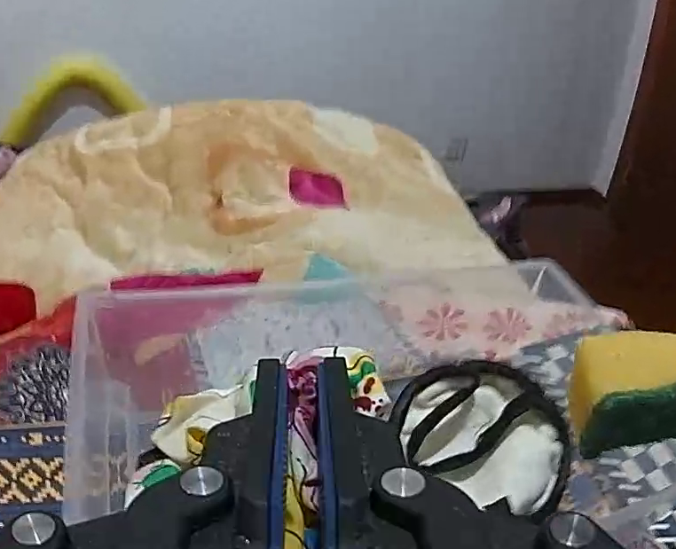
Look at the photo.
real distance the surface at <67, 18> to the surface at <181, 327>:
1339 millimeters
the surface at <623, 152> distance from lens:
2185 millimeters
the surface at <67, 18> distance from lens:
1199 millimeters
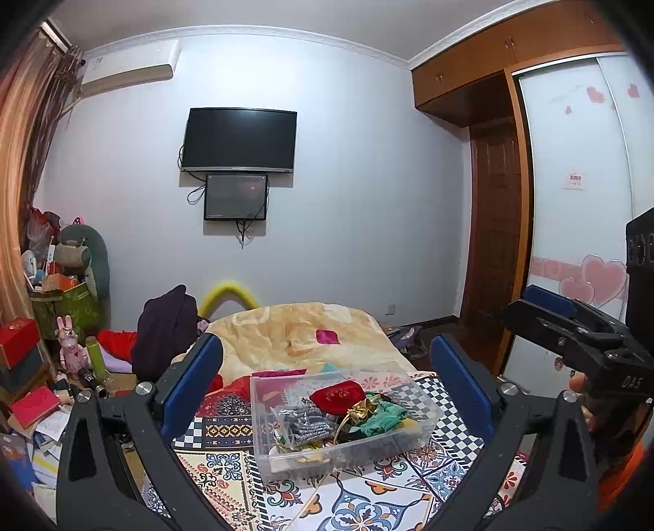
real distance the surface at <390, 332> to the surface at <274, 403>:
1422 millimeters
the surface at <231, 95> distance from lens:
1353 millimeters
the surface at <245, 266> distance from lens:
1603 millimeters
